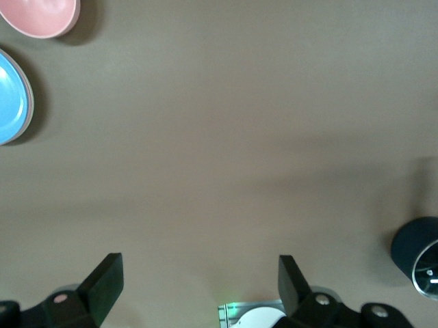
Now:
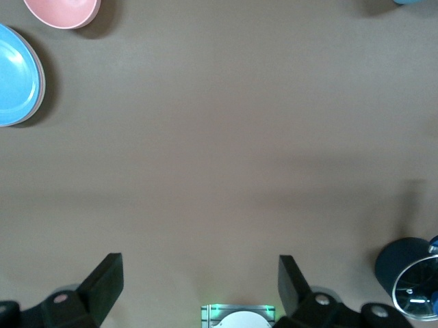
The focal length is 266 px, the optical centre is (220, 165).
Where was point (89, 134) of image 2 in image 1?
[85, 145]
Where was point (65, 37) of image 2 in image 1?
[48, 46]
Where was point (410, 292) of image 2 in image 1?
[431, 273]
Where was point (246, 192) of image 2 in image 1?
[252, 187]
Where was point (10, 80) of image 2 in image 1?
out of view
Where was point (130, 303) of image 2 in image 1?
[146, 311]
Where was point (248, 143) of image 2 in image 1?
[249, 137]
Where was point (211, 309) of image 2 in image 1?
[228, 308]
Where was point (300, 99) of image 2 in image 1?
[299, 86]
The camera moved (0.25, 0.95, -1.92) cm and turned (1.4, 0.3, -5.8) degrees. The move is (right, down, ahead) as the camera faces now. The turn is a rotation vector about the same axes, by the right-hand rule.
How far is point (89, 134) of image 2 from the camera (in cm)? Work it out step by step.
Match in image 1: (85, 145)
Lens distortion: small
Corrected for the turn = (85, 145) rotated by (-1.4, -0.3, 5.8) degrees = (86, 138)
Disparity in y = 138 - 134 = 4 px, too small to triangulate
Estimated depth: about 57.4 cm
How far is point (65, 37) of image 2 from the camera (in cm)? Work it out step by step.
Match in image 1: (48, 46)
Lens distortion: small
Corrected for the turn = (48, 46) rotated by (-1.4, -0.3, 5.8) degrees = (60, 37)
Disparity in x = 60 - 65 = -5 px, too small to triangulate
Estimated depth: about 52.4 cm
